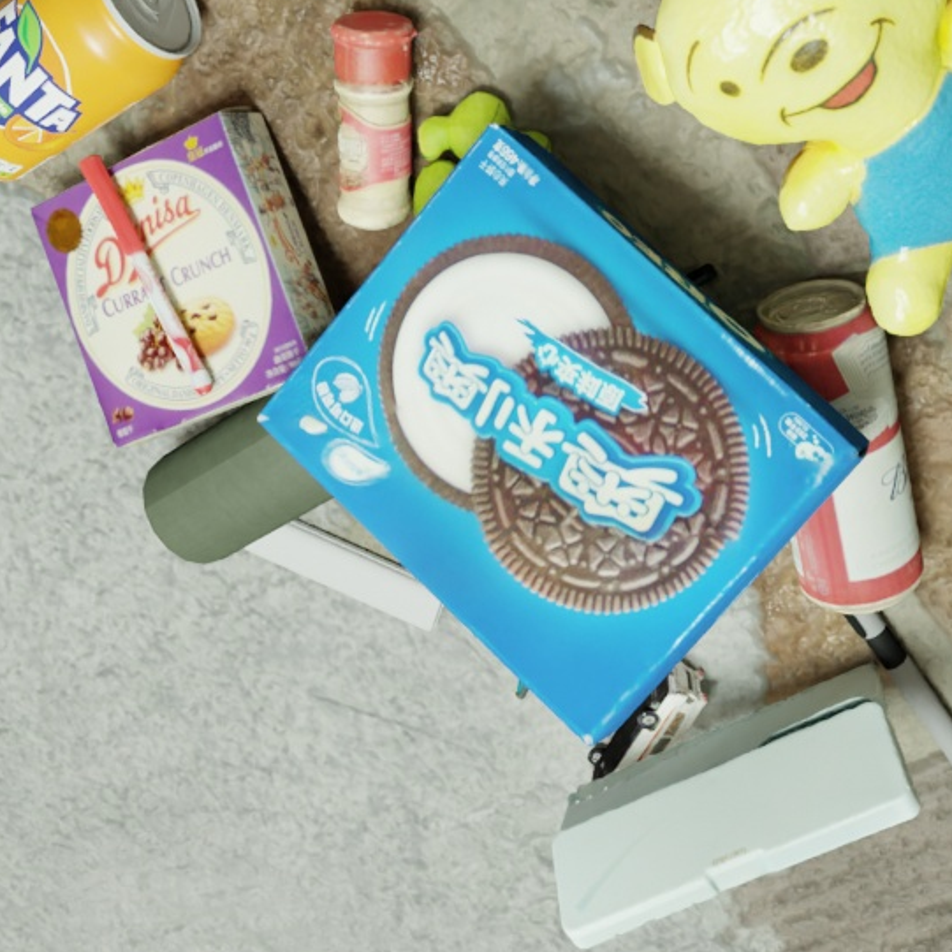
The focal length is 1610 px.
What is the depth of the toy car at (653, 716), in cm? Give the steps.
Edge pixels: (594, 780), (704, 672)
Physical size across the view ≈ 9.2 cm
Apparent size = √((704 - 594)² + (780 - 672)²) = 154 px
Distance from the camera = focal length · physical size / apparent size = 1610 · 9.2 / 154 = 96.2 cm
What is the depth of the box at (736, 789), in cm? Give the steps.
Edge pixels: (555, 878), (896, 741)
Physical size across the view ≈ 19.9 cm
Apparent size = √((896 - 555)² + (878 - 741)²) = 367 px
Distance from the camera = focal length · physical size / apparent size = 1610 · 19.9 / 367 = 87.3 cm
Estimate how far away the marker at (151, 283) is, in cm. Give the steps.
Edge pixels: (89, 155), (206, 393)
Physical size across the view ≈ 14.1 cm
Apparent size = √((206 - 89)² + (393 - 155)²) = 265 px
Distance from the camera = focal length · physical size / apparent size = 1610 · 14.1 / 265 = 85.7 cm
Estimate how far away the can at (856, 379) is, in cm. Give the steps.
Edge pixels: (810, 279), (867, 613)
Physical size across the view ≈ 17.4 cm
Apparent size = √((867 - 810)² + (613 - 279)²) = 339 px
Distance from the camera = focal length · physical size / apparent size = 1610 · 17.4 / 339 = 82.6 cm
